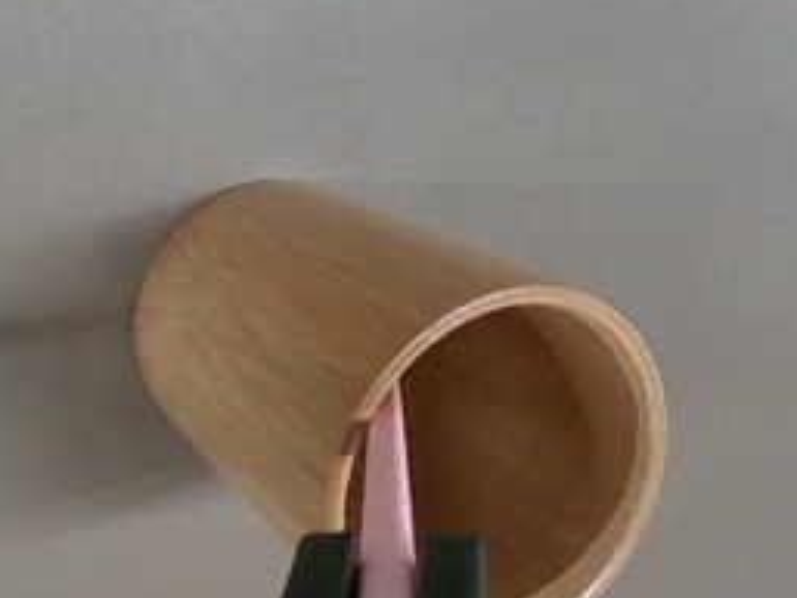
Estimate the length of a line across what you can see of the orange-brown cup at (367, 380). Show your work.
Actual size ~ 14.3 cm
Edges: (151, 269), (644, 523)
Size in pixels = sqrt((644 - 151)**2 + (523 - 269)**2) = 555 px
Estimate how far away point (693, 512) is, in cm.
45.0
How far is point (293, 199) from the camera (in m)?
0.317
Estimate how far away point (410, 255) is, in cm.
26.6
